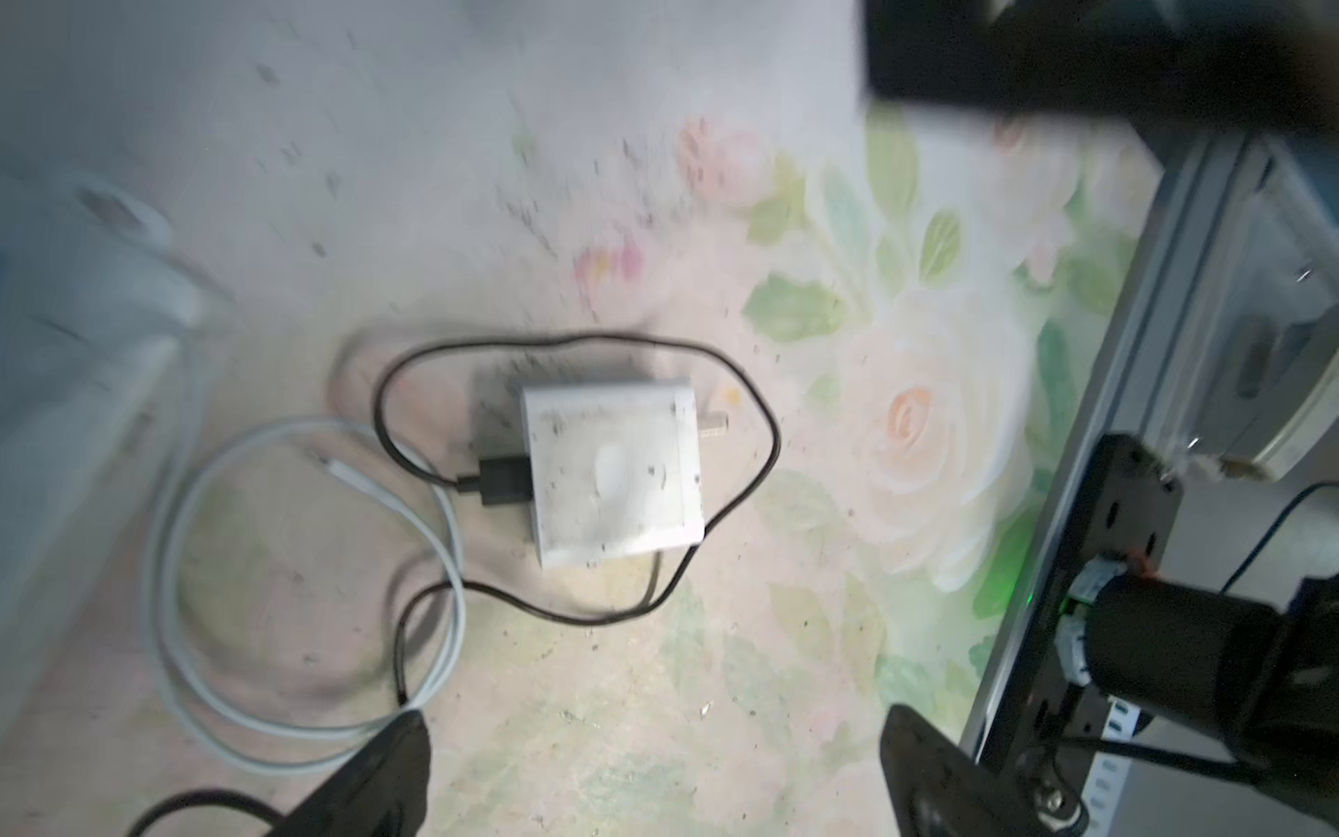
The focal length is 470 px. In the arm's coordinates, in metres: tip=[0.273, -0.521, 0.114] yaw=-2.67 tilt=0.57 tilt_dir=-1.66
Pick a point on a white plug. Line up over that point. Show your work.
White plug: pixel (613, 471)
Where the gripper would land: (581, 593)
Gap right in the picture ≈ 0.004 m
Gap up in the picture ≈ 0.044 m
Picture right, in the arm's axes = (cos(yaw), sin(yaw)) = (cos(-2.67), sin(-2.67)) = (-0.891, -0.454)
Picture up, in the arm's axes = (-sin(yaw), cos(yaw)) = (0.454, -0.891)
Move = gap right × picture right + gap up × picture up = 0.004 × (-0.891, -0.454) + 0.044 × (0.454, -0.891) = (0.016, -0.041) m
Target = tip + move = (0.273, -0.521) + (0.016, -0.041) = (0.289, -0.562) m
Distance to move = √(0.016² + (-0.041)²) = 0.044 m
Lined up before moving (within 0.02 m)? 0.044 ≥ 0.02, so no
